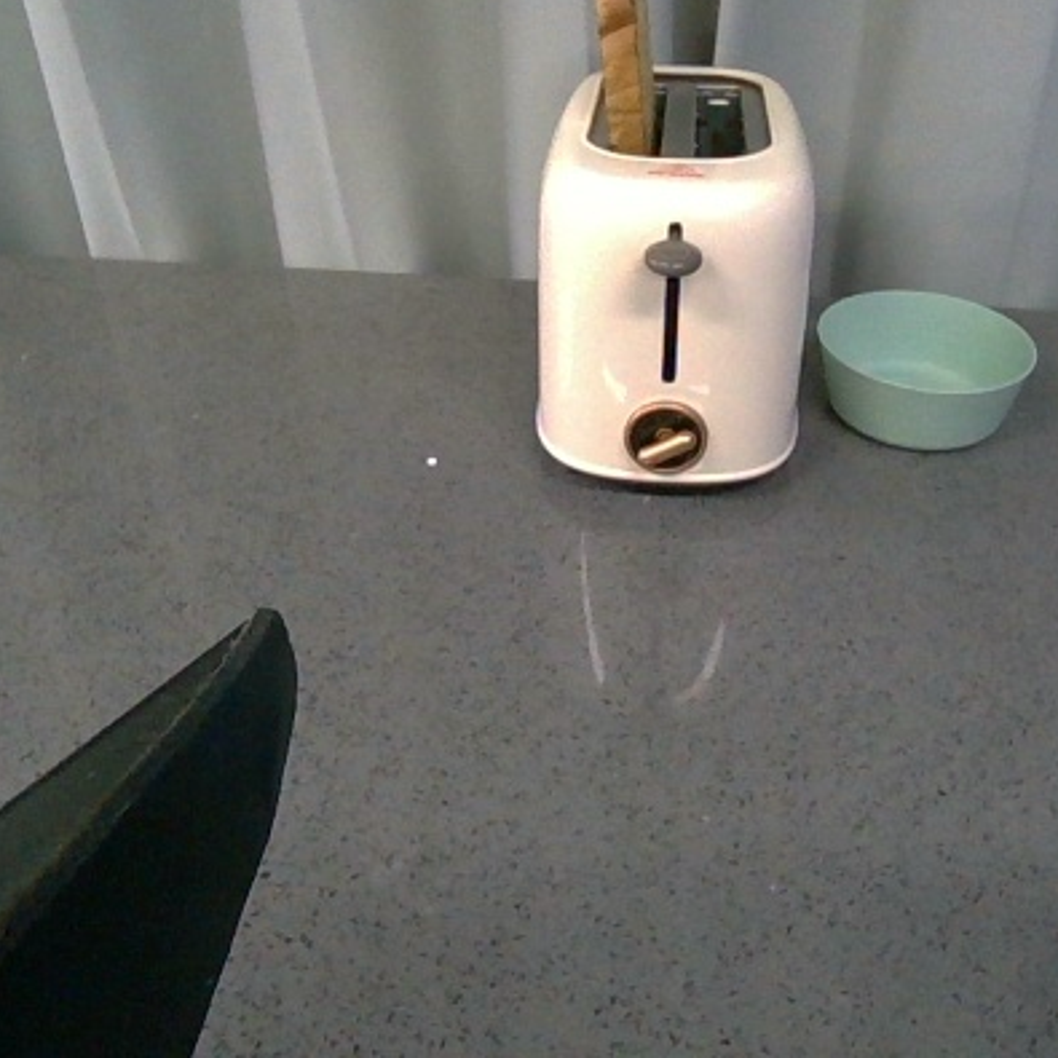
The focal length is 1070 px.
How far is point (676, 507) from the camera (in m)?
0.54
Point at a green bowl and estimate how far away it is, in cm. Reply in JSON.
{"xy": [928, 368], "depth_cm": 65.2}
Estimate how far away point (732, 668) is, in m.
0.44
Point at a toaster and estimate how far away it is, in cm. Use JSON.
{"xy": [673, 253], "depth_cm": 44.4}
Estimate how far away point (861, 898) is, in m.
0.35
